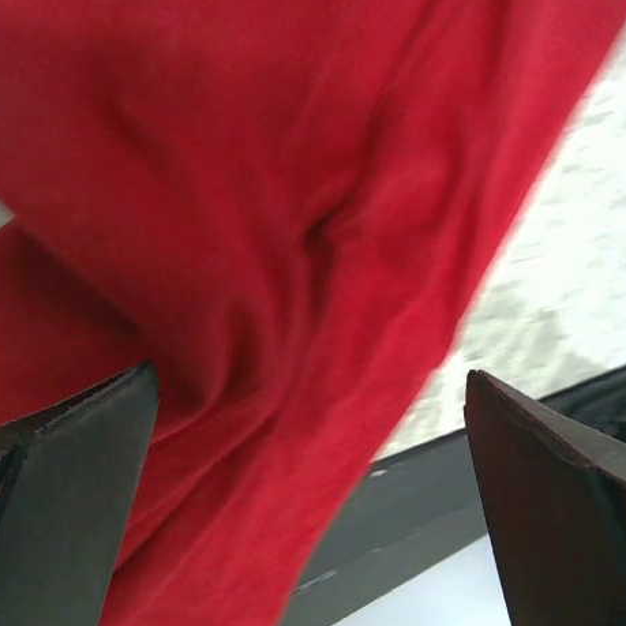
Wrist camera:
What depth would a depth sensor at the camera report for the red cloth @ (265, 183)?
A: 96 mm B: 628 mm C: 336 mm D: 180 mm
D
Should the jaws be shifted right to match up with the red cloth?
A: Yes B: No
B
